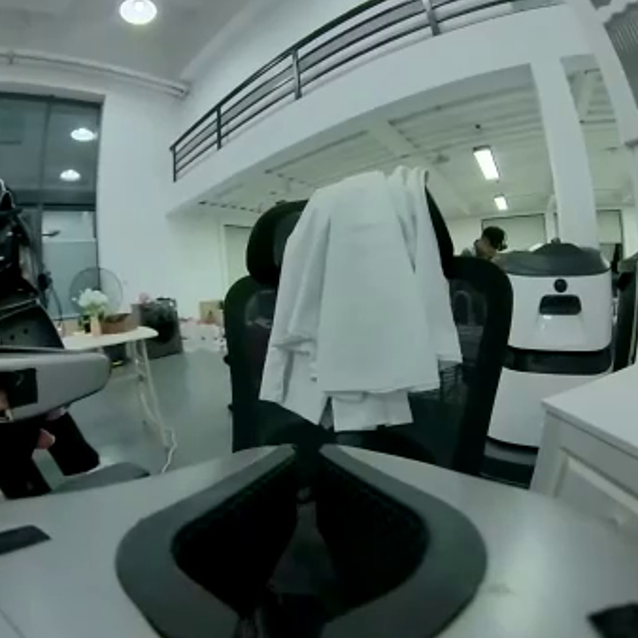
[request] the white cloth how wide
(in cm) A rough figure will do. Digits only.
[reply] 26
[request] Looking at this picture, how long is the white cloth? (in cm) A rough figure will do. Digits only.
[reply] 40
[request] what depth is the white cloth at
(in cm) A rough figure will do. Digits only.
[reply] 39
